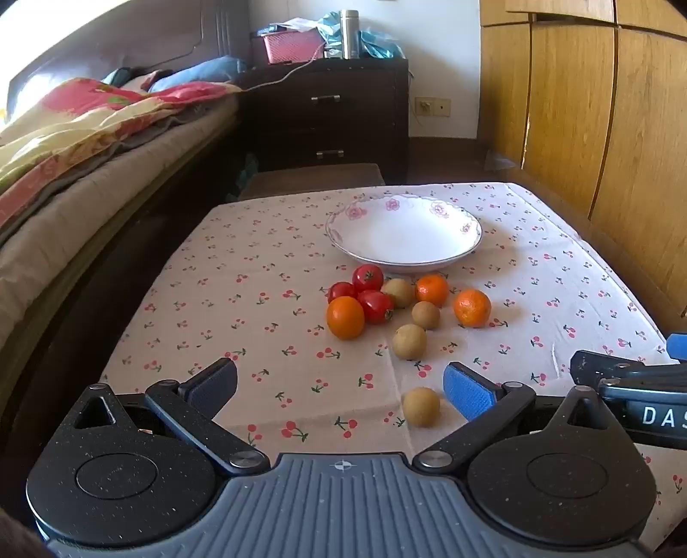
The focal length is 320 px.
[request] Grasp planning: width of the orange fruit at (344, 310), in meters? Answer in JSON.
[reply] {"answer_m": 0.032}
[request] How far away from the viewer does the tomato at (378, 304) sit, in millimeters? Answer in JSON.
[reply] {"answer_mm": 278}
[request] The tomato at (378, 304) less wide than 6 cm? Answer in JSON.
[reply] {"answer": true}
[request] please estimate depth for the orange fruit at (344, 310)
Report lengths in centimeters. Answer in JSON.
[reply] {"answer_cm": 26.7}
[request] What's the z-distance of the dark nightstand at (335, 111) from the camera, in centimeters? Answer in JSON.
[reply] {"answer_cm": 95.0}
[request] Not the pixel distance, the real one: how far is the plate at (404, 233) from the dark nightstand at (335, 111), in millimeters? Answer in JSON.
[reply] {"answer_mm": 762}
